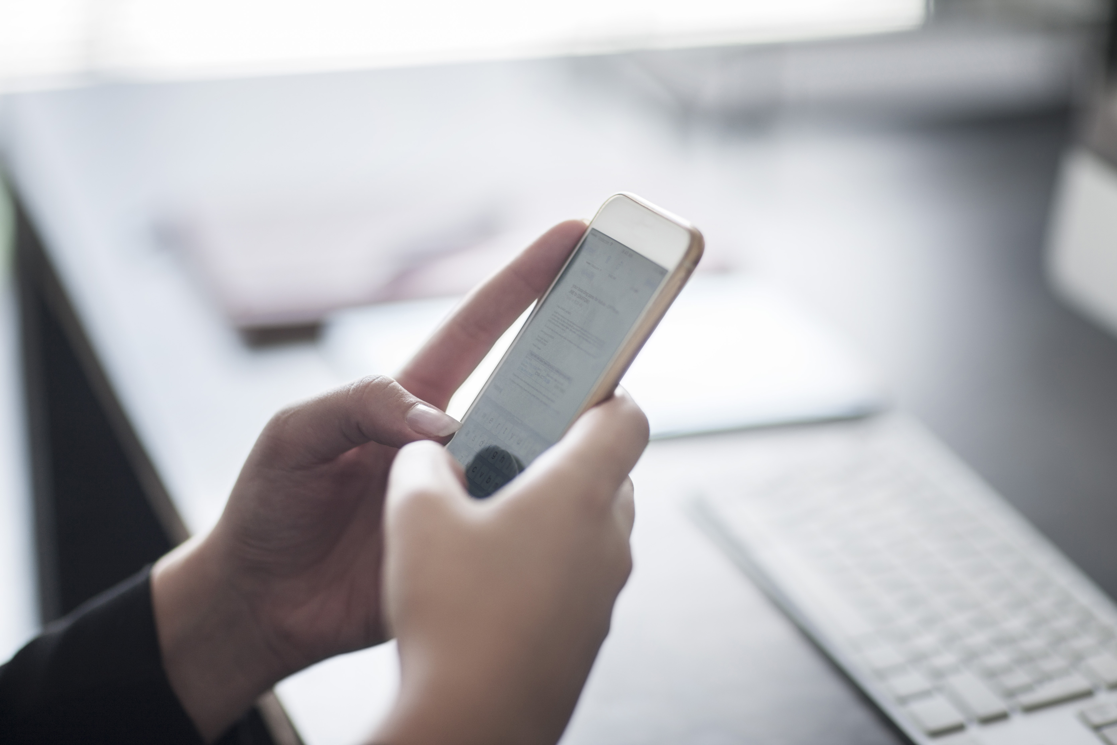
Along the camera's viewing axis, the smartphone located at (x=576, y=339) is 0.433 metres out.
